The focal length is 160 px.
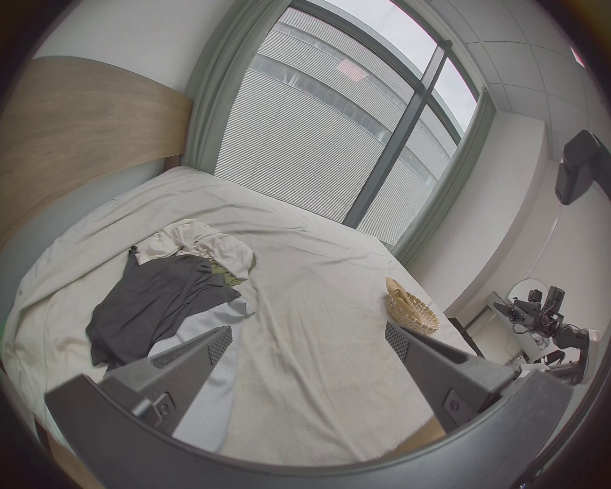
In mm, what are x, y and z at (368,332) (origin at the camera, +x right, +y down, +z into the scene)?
(218, 299, 500)

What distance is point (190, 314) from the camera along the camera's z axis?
0.276 meters

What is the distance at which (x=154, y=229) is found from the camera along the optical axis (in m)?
0.419

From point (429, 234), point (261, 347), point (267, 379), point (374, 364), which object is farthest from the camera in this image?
point (429, 234)

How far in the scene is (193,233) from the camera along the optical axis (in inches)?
16.69

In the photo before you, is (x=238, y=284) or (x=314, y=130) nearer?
(x=238, y=284)

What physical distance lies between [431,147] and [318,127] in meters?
1.244

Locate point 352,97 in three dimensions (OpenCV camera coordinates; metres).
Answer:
(0.401, -1.228, 1.056)

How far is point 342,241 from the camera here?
1.131m

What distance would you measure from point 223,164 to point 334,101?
1031mm

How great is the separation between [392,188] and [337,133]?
2.512 feet

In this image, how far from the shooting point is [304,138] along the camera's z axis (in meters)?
1.194

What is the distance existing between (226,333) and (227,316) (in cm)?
29.4

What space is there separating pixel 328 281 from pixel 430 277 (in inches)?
71.63

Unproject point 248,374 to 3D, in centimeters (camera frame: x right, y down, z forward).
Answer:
(-11.1, 25.7, 26.4)

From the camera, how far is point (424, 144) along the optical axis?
50.97 inches

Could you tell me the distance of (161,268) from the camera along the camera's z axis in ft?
0.977

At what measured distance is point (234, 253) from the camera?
1.614 ft

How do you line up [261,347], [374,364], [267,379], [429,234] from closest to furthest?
[267,379]
[261,347]
[374,364]
[429,234]

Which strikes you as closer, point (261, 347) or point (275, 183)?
point (261, 347)

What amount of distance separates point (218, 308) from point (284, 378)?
8.17 inches

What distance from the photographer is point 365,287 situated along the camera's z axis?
0.739m

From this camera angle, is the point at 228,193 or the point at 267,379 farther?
the point at 228,193
